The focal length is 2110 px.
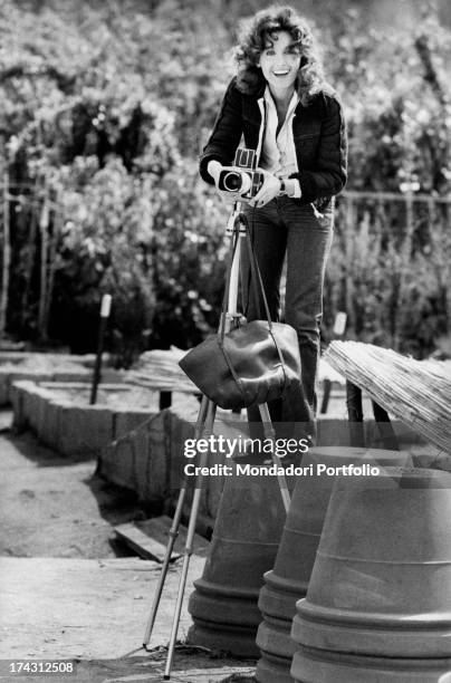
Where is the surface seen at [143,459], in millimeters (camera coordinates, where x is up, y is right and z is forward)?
(-605, -422, 10818)

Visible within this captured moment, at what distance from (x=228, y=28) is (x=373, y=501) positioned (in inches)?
1151

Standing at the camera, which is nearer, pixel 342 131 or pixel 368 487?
pixel 368 487

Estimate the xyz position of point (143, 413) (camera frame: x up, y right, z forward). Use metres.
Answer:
(-0.40, -0.46, 11.77)

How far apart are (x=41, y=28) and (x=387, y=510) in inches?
1007

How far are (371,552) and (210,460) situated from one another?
6.48ft

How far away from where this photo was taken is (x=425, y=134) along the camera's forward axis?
1997 cm

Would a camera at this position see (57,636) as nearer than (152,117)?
Yes

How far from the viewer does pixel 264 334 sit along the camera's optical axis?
594cm

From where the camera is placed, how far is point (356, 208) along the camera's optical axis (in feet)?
62.4

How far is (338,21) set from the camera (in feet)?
108

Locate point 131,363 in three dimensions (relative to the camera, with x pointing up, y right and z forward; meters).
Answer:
(-0.17, -0.74, 16.51)

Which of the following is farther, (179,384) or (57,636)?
(179,384)

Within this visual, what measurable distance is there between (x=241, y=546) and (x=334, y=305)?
418 inches

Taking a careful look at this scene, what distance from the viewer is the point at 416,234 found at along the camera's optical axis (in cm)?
1899

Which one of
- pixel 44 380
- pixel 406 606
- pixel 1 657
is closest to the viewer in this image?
pixel 406 606

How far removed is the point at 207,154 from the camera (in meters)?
6.75

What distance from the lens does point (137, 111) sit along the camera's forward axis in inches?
790

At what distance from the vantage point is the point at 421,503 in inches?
196

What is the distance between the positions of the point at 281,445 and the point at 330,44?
23083 millimetres

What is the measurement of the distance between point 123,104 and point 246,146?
522 inches

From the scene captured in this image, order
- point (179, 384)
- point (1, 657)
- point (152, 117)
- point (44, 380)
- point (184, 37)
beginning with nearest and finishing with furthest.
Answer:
point (1, 657) < point (179, 384) < point (44, 380) < point (152, 117) < point (184, 37)

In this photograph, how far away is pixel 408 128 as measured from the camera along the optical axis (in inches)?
778
